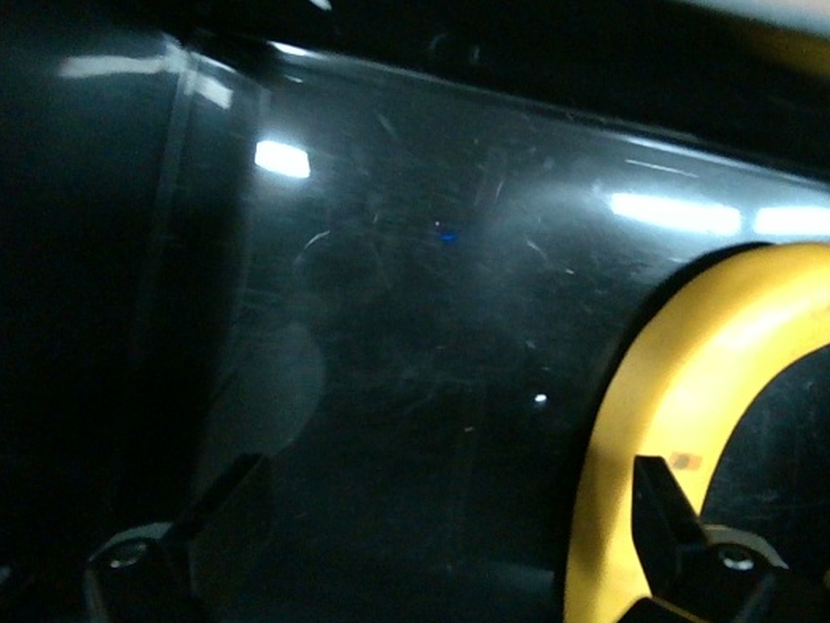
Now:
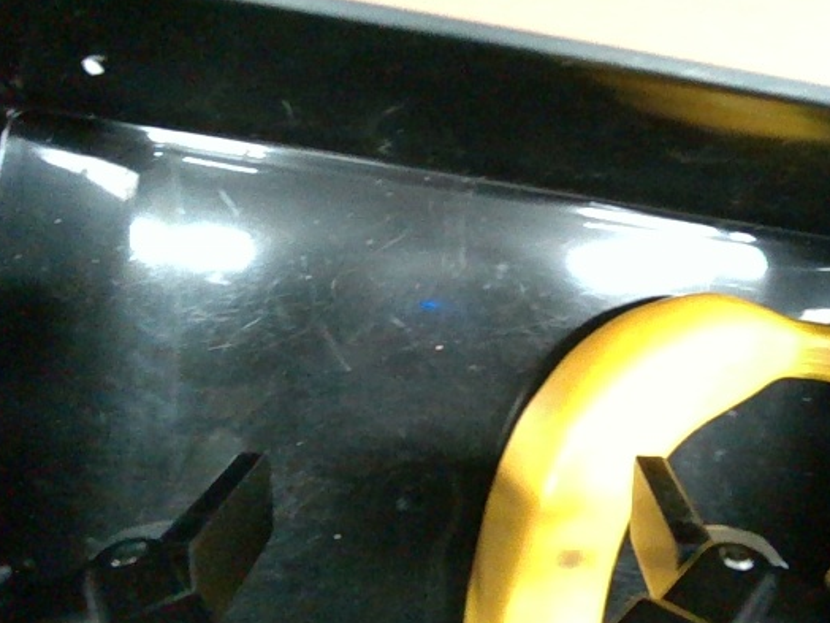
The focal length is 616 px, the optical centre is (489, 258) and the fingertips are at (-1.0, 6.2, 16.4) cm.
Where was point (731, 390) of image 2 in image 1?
[829, 328]
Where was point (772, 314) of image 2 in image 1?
out of view
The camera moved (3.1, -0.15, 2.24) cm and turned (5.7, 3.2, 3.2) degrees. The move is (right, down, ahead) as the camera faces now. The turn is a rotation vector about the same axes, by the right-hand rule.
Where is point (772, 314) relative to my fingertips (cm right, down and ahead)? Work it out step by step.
Match in image 1: out of view, so can't triangulate
Depth by eye ≈ 18.7 cm
Right of the camera = (x - centre x) * depth / focal length = (772 - 489) * 18.7 / 616 = 8.6 cm
Down from the camera = (y - centre y) * depth / focal length = (314 - 258) * 18.7 / 616 = 1.7 cm
From the fingertips = (right, down, depth) - fingertips = (8.6, 1.7, 18.7) - (-1.0, 6.2, 16.4) = (9.6, -4.5, 2.3) cm
If I closed now, would that point be between the fingertips? no
